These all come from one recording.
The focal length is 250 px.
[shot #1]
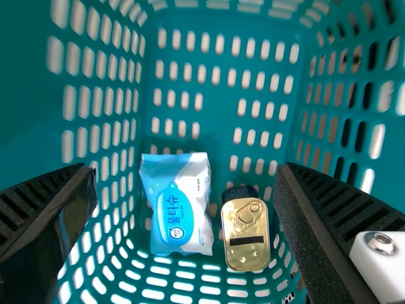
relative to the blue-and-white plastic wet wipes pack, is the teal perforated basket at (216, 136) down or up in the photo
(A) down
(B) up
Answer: B
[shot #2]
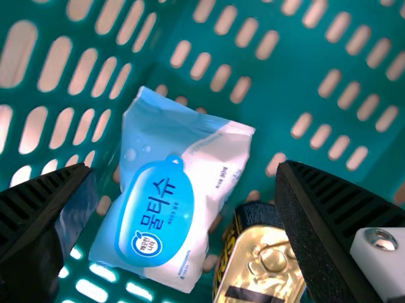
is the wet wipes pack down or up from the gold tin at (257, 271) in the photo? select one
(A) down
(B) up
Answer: B
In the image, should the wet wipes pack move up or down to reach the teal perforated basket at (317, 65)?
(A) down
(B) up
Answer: B
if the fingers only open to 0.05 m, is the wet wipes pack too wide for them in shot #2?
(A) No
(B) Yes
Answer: B
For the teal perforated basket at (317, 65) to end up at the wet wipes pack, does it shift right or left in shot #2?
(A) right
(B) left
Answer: B
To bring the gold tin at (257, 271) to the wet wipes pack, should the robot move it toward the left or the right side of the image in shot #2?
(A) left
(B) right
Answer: A
